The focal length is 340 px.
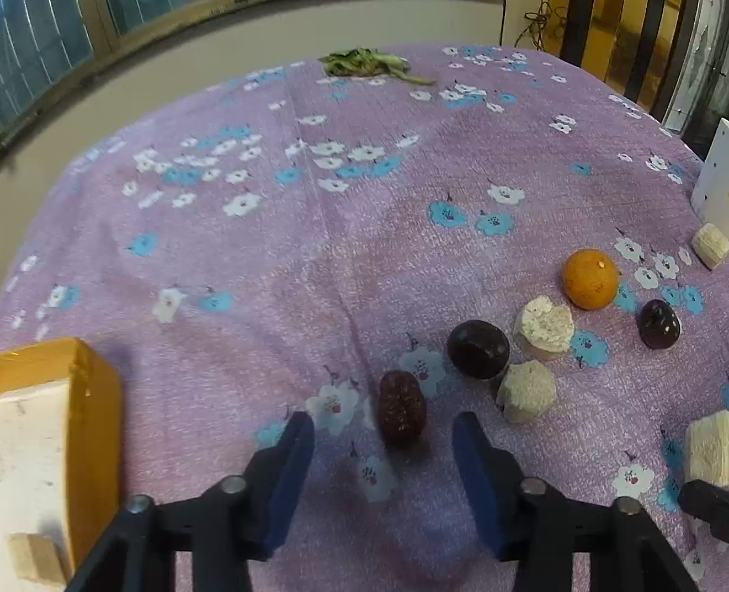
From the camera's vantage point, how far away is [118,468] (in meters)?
0.12

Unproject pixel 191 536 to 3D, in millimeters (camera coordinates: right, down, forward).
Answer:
(-42, 55, 57)

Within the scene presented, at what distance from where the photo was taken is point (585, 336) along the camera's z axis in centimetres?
14.4

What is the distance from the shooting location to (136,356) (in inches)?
6.29

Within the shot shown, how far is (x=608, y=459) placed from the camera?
107 mm

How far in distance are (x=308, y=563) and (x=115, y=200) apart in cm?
34.3

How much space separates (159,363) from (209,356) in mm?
34

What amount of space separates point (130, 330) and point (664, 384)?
306 mm

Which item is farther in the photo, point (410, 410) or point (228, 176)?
point (228, 176)

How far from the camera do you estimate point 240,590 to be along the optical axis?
4.0cm

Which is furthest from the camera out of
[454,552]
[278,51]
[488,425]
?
[278,51]

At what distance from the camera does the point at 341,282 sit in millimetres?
170

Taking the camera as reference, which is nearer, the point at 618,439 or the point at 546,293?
the point at 618,439

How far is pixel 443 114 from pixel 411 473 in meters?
0.29

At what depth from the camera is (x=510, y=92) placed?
12.61 inches

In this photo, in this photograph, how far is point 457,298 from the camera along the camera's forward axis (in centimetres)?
16.0

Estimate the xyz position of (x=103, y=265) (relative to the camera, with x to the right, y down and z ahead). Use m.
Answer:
(-0.206, -0.030, 0.209)

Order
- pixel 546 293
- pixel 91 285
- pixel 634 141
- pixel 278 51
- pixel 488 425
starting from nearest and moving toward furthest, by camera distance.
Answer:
pixel 488 425
pixel 546 293
pixel 91 285
pixel 634 141
pixel 278 51

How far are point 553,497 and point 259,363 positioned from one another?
130mm

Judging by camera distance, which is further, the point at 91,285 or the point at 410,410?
the point at 91,285

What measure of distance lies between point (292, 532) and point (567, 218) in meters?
0.23

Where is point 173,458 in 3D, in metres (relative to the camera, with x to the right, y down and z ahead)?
(-0.091, 0.073, 0.127)

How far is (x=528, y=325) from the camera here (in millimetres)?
136
